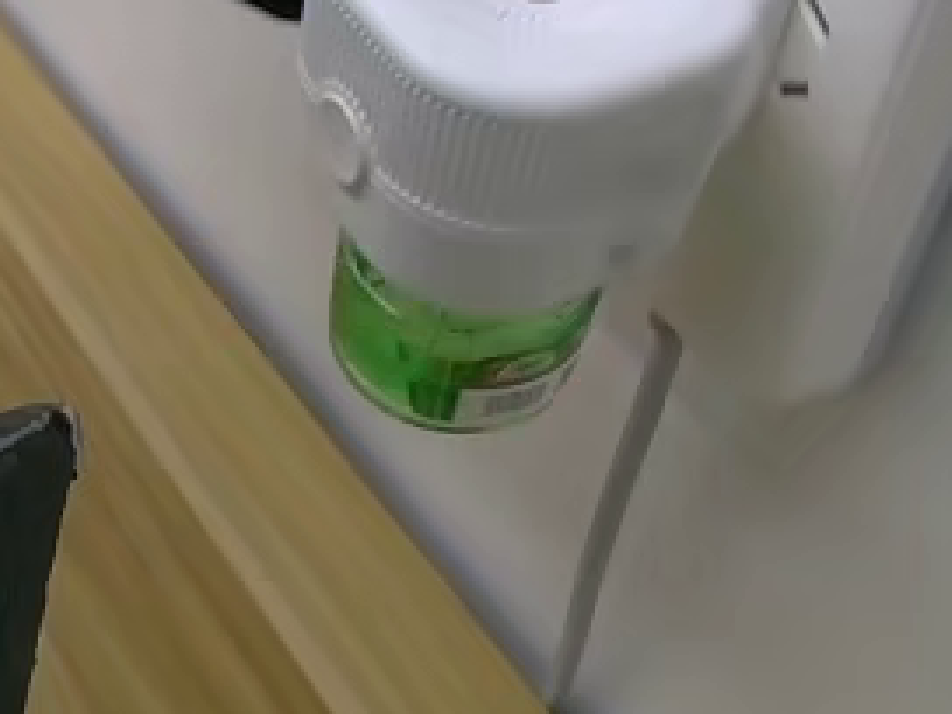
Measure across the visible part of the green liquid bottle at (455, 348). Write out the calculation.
Real size ≈ 3.9 cm
Edges: (334, 322), (570, 374)
Apparent size = sqrt((570 - 334)^2 + (374 - 322)^2) = 242 px
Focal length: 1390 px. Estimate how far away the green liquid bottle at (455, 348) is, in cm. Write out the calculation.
Depth = focal length * real size / apparent size = 1390 * 3.9 / 242 = 22.4 cm
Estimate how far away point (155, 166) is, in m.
0.524
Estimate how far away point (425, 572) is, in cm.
43.0
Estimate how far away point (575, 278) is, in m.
0.195
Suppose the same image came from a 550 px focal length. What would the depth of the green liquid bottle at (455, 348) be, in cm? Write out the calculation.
Depth = focal length * real size / apparent size = 550 * 3.9 / 242 = 8.9 cm
